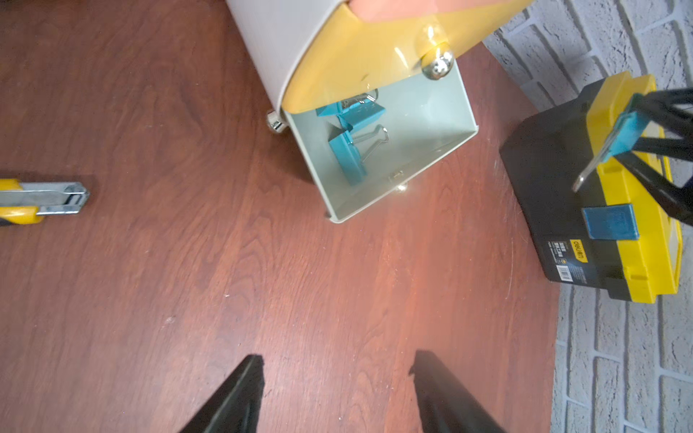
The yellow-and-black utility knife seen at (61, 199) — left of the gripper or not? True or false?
true
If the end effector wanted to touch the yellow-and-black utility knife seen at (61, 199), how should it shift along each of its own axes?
0.191 m left, 0.027 m up and 0.091 m forward
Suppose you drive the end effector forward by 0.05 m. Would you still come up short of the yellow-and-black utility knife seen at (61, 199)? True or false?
true
